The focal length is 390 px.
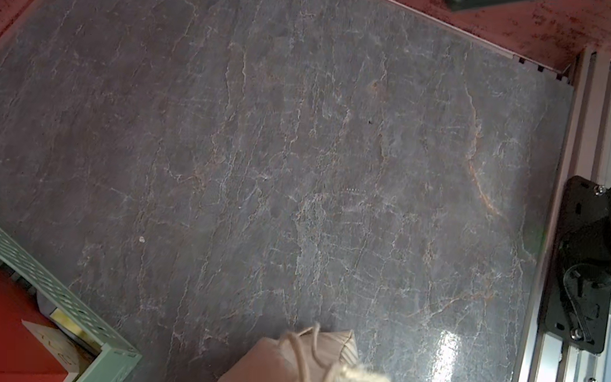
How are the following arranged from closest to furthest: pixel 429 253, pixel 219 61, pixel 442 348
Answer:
1. pixel 442 348
2. pixel 429 253
3. pixel 219 61

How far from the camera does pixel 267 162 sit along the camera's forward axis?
1.579 ft

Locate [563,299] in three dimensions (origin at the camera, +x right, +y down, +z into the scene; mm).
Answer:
(291, 116, 435)

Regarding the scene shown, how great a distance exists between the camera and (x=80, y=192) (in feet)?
1.440

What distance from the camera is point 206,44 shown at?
1.777 ft

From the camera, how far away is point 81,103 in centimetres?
48.5

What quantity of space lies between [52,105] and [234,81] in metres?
0.221

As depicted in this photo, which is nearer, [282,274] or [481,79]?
[282,274]

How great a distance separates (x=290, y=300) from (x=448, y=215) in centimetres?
21.7

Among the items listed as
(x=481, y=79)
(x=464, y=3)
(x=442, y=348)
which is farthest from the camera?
(x=481, y=79)

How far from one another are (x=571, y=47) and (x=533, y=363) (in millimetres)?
455

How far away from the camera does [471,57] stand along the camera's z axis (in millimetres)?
585

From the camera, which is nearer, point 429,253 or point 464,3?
point 464,3

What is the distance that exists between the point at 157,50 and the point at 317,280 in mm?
352

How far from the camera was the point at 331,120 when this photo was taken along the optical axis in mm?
515

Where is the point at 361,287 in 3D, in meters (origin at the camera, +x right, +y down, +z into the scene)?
(0.063, 0.103, 0.430)

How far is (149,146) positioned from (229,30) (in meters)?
0.194

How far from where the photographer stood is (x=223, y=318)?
15.75 inches

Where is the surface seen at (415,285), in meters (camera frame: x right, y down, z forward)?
(0.125, 0.102, 0.438)

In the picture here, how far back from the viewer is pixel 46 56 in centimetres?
50.6

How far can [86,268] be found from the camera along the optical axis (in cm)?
40.5

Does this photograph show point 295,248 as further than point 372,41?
No

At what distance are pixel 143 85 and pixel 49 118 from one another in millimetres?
114
